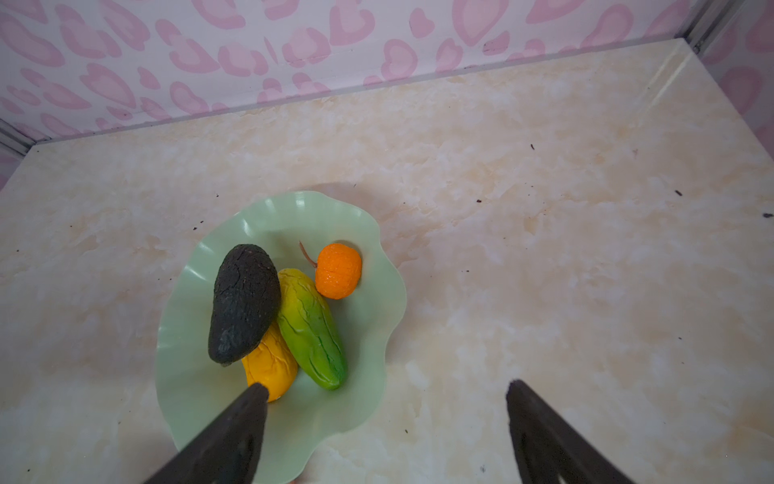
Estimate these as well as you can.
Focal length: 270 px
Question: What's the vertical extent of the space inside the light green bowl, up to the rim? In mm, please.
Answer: Around 54 mm

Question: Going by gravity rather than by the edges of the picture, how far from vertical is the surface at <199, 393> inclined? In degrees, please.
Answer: Around 39 deg

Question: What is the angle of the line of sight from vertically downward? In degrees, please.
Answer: Around 27 deg

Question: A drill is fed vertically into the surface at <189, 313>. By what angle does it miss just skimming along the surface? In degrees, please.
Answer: Around 44 deg

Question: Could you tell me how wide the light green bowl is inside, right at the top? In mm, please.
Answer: Around 210 mm

